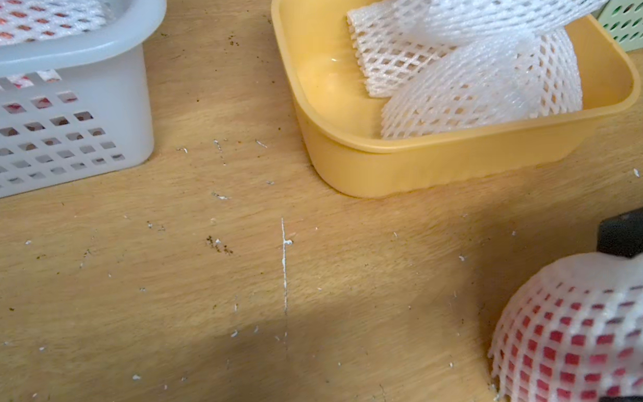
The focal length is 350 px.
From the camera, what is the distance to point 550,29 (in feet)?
0.737

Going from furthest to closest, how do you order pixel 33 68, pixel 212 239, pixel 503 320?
1. pixel 212 239
2. pixel 503 320
3. pixel 33 68

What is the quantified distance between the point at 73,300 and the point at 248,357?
101 millimetres

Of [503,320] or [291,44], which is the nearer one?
[503,320]

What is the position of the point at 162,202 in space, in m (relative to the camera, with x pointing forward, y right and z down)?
(0.239, -0.101, 0.002)

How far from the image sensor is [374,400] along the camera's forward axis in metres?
0.178

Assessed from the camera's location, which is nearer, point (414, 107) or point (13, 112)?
point (13, 112)

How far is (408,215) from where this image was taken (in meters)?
0.241

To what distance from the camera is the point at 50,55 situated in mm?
148

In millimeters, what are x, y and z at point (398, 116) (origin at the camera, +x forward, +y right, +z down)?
(245, 54, -54)

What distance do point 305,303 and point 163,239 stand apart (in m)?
0.096

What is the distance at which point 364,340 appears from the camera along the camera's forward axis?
0.195 meters

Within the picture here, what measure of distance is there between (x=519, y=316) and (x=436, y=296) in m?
0.057

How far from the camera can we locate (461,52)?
22.4 centimetres

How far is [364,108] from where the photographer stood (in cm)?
29.0

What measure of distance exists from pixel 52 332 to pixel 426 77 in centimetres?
25.9

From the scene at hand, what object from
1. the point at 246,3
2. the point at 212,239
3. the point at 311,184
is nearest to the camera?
the point at 212,239

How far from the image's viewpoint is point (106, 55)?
155 millimetres

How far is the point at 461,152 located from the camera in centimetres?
21.1

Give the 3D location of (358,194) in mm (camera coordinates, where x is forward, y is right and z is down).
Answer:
(239, 26, -3)

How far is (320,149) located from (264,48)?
153 millimetres

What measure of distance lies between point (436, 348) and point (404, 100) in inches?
6.05
